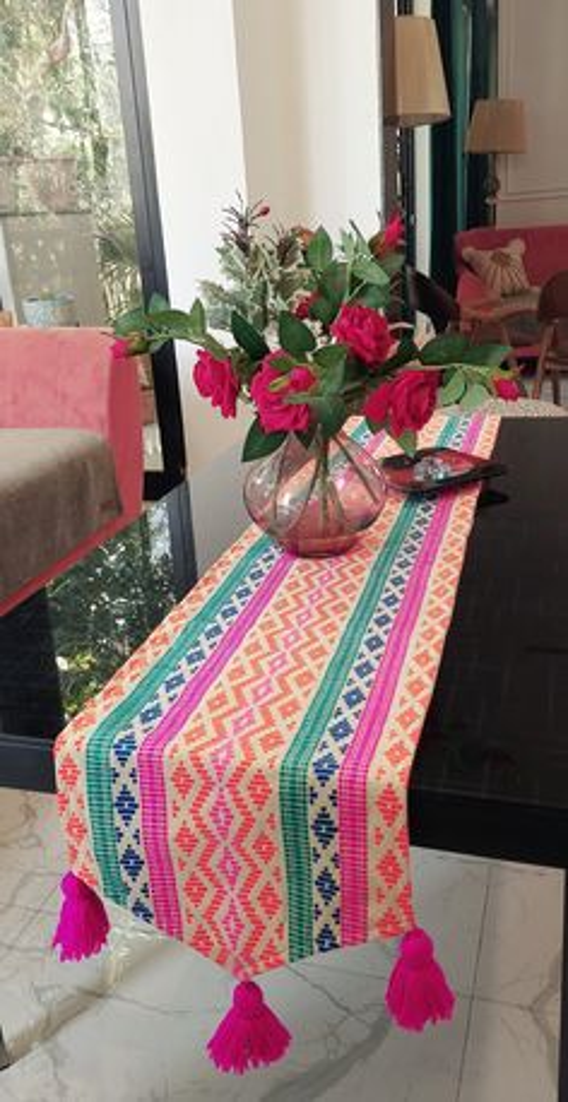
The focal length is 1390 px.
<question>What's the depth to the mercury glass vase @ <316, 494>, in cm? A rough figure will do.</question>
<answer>184 centimeters from the camera.</answer>
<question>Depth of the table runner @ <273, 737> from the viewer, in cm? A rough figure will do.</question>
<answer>It's roughly 147 centimeters from the lens.</answer>
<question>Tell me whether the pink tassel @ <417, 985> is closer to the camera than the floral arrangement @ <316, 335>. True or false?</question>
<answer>True.</answer>
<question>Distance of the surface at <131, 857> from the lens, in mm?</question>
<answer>Somewhere near 1489 millimeters.</answer>
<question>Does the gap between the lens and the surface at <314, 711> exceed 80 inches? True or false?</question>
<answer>False.</answer>
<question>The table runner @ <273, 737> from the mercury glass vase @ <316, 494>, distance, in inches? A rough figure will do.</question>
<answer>~18 inches</answer>
